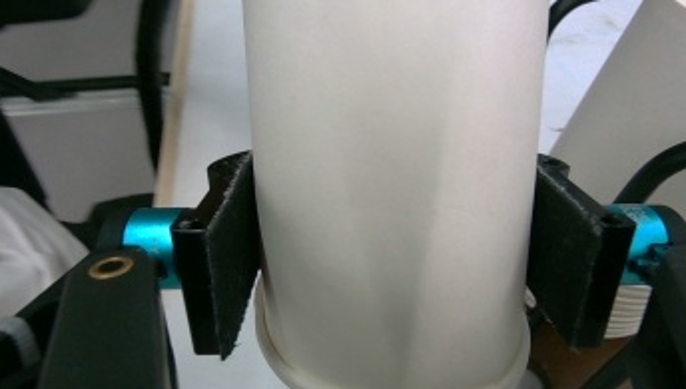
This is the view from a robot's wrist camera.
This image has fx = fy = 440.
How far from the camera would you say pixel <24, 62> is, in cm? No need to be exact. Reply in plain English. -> Pixel <24, 62> sits about 141 cm away.
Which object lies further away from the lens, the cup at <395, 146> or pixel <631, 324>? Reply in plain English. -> Pixel <631, 324>.
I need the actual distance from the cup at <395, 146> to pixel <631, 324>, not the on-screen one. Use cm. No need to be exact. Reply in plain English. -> Around 16 cm, point to point.
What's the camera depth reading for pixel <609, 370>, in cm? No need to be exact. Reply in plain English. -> Maybe 12 cm.
